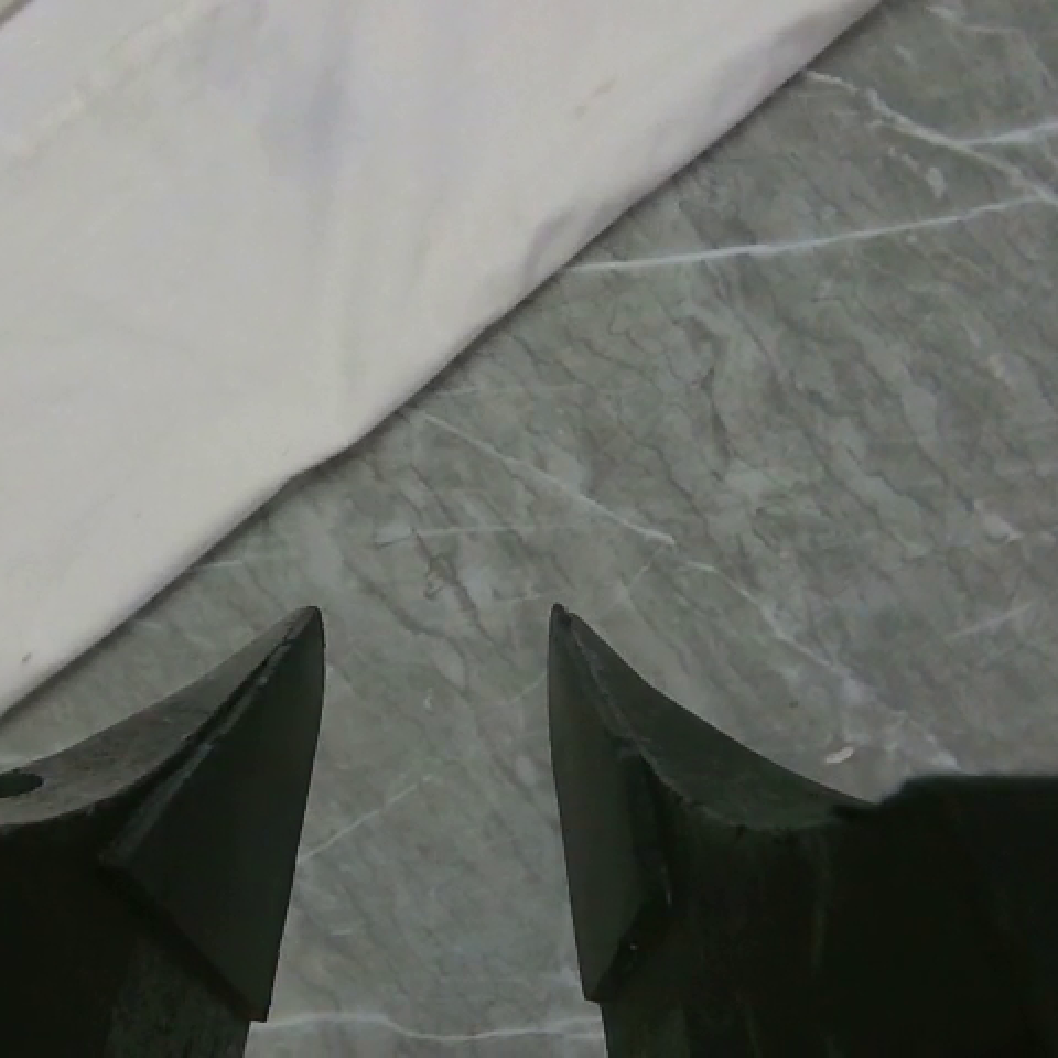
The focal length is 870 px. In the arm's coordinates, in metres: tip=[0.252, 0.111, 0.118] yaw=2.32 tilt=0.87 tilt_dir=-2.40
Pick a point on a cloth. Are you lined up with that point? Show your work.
Cloth: at (36, 369)
Spot straight below the gripper: (446, 584)
Error right in the picture ≈ -0.123 m
Error up in the picture ≈ 0.065 m
Picture right, in the arm's axes = (cos(yaw), sin(yaw)) = (cos(2.32), sin(2.32)) = (-0.681, 0.732)
Picture up, in the arm's axes = (-sin(yaw), cos(yaw)) = (-0.732, -0.681)
Move = error right × picture right + error up × picture up = -0.123 × (-0.681, 0.732) + 0.065 × (-0.732, -0.681) = (0.036, -0.134) m
Goal = tip + move = (0.252, 0.111) + (0.036, -0.134) = (0.288, -0.023) m
Length of the move = √(0.036² + (-0.134)²) = 0.139 m
Lined up (within 0.02 m)? 0.139 ≥ 0.02, so no
